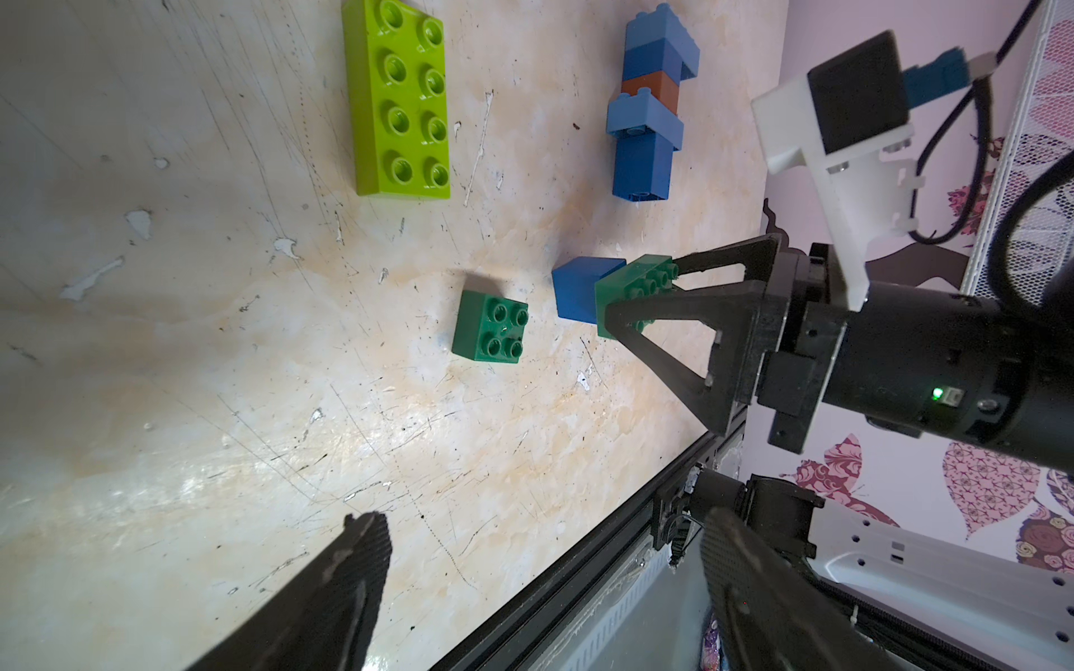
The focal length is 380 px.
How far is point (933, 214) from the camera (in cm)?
56.1
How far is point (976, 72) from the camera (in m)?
0.13
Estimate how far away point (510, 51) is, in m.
0.20
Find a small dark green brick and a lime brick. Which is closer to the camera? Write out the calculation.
Small dark green brick: at (490, 325), depth ~ 18.6 cm
Lime brick: at (393, 38), depth ~ 13.4 cm
Compare the depths: 13.4 < 18.6
Closer: lime brick
